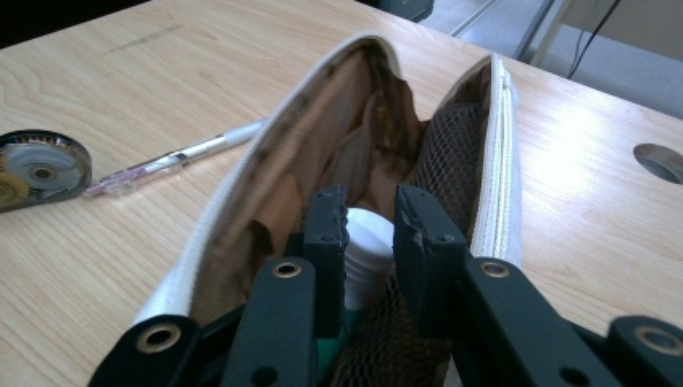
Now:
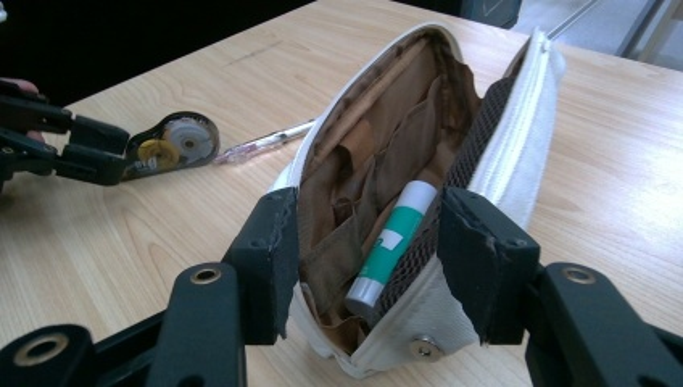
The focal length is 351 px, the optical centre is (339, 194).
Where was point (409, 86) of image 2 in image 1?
[342, 112]
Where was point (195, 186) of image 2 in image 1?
[57, 230]
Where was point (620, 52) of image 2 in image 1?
[520, 50]
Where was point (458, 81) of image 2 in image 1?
[395, 98]
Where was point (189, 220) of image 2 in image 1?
[45, 284]
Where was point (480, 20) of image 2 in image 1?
[401, 11]
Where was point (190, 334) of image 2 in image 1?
on the gripper
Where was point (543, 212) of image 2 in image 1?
hidden
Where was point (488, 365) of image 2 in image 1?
out of view
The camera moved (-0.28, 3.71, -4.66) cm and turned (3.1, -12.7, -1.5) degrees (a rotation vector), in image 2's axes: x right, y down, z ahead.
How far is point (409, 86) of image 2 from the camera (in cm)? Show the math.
Match in image 1: (342, 112)
Lens distortion: small
With the camera's turn undone = (342, 112) rotated by (-3.1, 12.7, 1.5) degrees = (423, 131)
Shift in y = 131 − 86 = 45 px
Pixels from centre = 131 − 194 = -63 px
Depth = (focal length × move down − pixels from centre × move ahead) ÷ shift = (351 × 3.71 − (-63) × (-4.66)) ÷ 45 = (1302.21 − 293.58) ÷ 45 = 1008.63 ÷ 45 = 22.4 cm
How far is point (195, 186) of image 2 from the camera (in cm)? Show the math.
Match in image 1: (57, 230)
Lens distortion: small
With the camera's turn undone = (57, 230) rotated by (-3.1, 12.7, 1.5) degrees = (165, 238)
Shift in y = 238 − 186 = 52 px
Pixels from centre = 238 − 194 = 44 px
Depth = (focal length × move down − pixels from centre × move ahead) ÷ shift = (351 × 3.71 − 44 × (-4.66)) ÷ 52 = (1302.21 − (-205.04)) ÷ 52 = 1507.25 ÷ 52 = 29.0 cm
